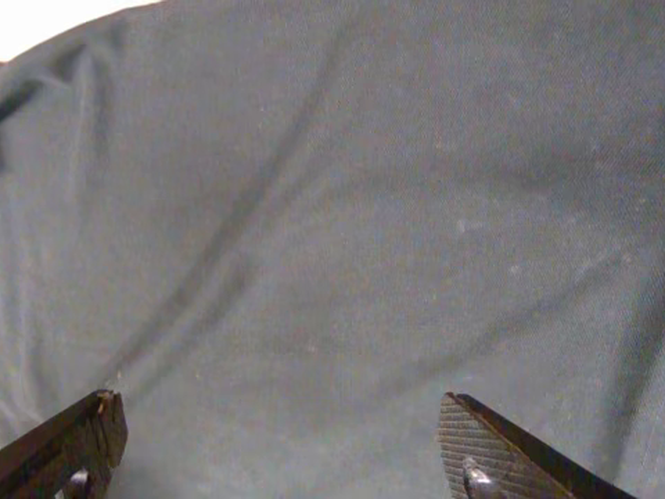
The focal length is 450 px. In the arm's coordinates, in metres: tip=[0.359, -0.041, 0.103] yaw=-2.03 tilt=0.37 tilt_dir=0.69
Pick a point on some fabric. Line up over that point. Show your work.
Fabric: at (283, 215)
Spot straight below the gripper: (370, 259)
Error right in the picture: about -0.042 m
Error up in the picture: about 0.016 m
Picture right, in the arm's axes = (cos(yaw), sin(yaw)) = (cos(-2.03), sin(-2.03)) = (-0.443, -0.896)
Picture up, in the arm's axes = (-sin(yaw), cos(yaw)) = (0.896, -0.443)
Move = error right * picture right + error up * picture up = -0.042 * (-0.443, -0.896) + 0.016 * (0.896, -0.443) = (0.033, 0.031) m
Target = tip + move = (0.359, -0.041) + (0.033, 0.031) = (0.392, -0.010) m
Distance to move = sqrt(0.033^2 + 0.031^2) = 0.045 m
Already lined up (within 0.02 m)? 0.045 >= 0.02, so no
